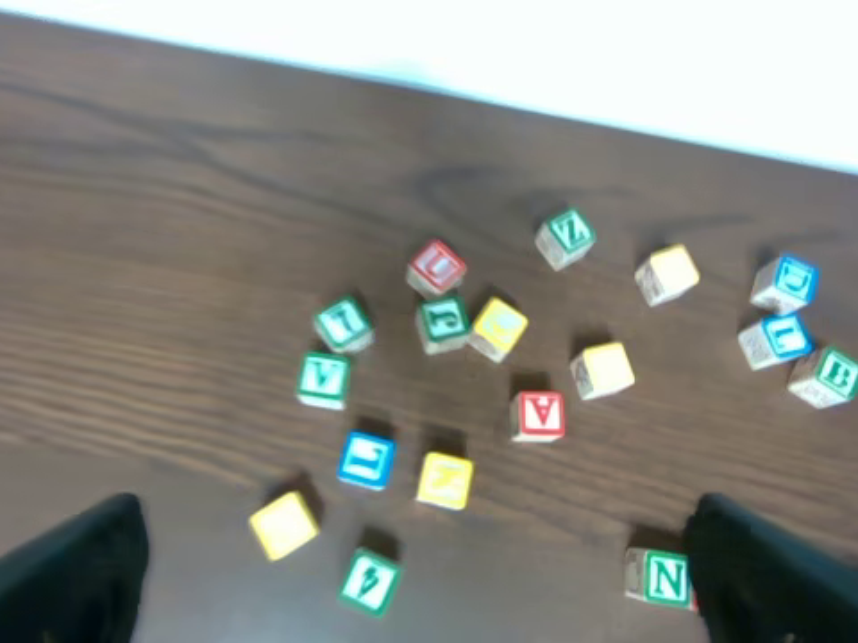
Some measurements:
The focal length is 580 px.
* **the yellow cube at (283, 524) grasp width:** 3.4 cm
* **true width of the red-faced cube at (537, 404):** 3.6 cm
